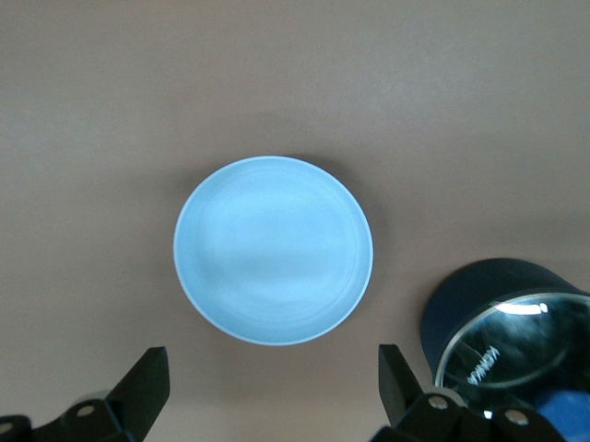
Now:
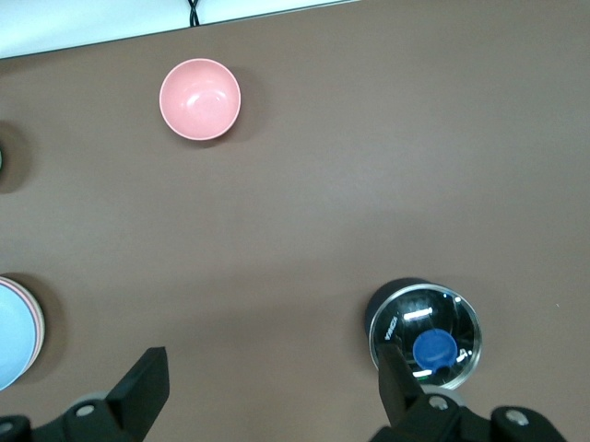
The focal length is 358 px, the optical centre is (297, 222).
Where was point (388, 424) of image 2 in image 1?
on the gripper
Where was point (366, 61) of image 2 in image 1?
out of view
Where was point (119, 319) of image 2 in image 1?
[30, 296]
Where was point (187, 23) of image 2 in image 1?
out of view
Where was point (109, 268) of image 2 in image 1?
[4, 219]
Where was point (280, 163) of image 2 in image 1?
[284, 46]
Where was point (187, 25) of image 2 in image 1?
out of view
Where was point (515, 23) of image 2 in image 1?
out of view
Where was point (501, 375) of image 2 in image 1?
out of view
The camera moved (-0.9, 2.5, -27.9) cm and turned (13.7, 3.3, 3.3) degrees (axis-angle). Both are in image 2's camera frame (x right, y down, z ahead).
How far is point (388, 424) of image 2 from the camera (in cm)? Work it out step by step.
Same point in image 1: it moves with the camera, so can't triangulate
Estimated depth ≈ 64.3 cm
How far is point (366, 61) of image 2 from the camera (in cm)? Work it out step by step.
Same point in image 1: out of view, so can't triangulate
Estimated depth ≈ 63.4 cm
